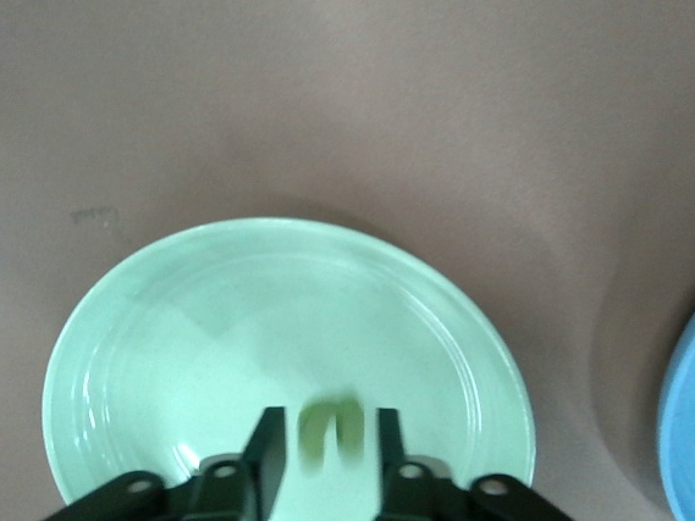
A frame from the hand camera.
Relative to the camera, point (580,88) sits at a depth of 16.8 centimetres.
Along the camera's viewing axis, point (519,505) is 10.1 centimetres out.
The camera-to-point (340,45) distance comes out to 17.1 centimetres.
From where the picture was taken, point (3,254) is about 20.2 centimetres away.
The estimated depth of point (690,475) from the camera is 18.6 centimetres.
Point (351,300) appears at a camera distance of 18.3 centimetres.
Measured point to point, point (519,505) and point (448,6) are 15.6 centimetres apart.
